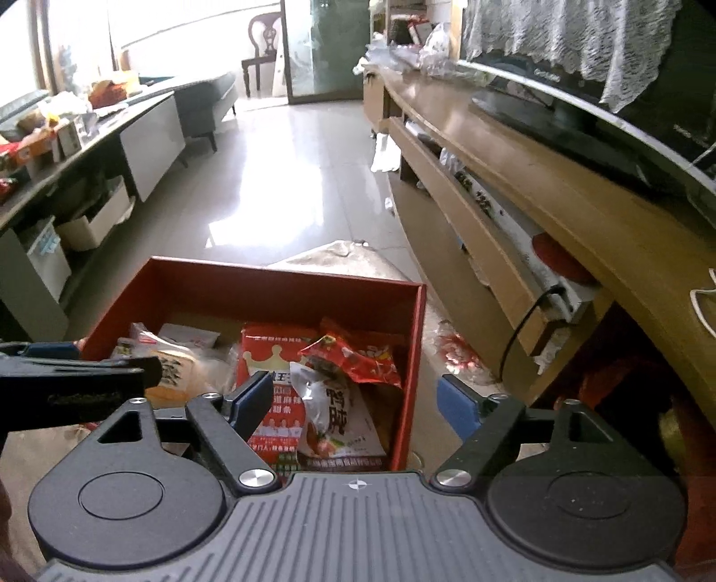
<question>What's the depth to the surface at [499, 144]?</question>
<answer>Roughly 388 mm</answer>
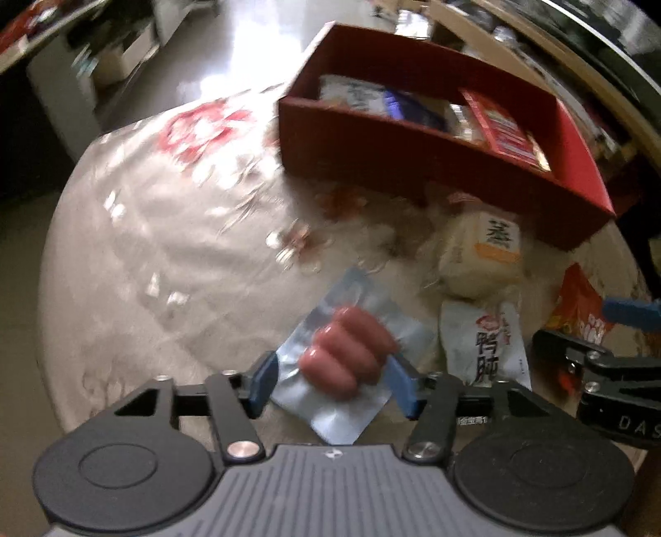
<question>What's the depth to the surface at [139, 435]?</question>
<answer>Roughly 56 mm</answer>
